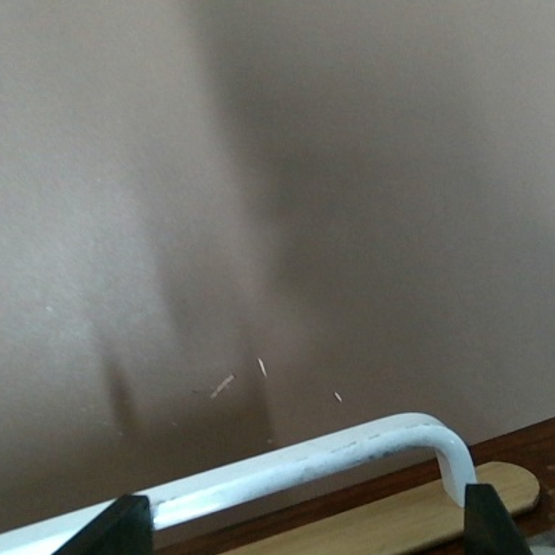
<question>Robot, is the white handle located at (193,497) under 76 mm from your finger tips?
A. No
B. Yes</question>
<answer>B</answer>
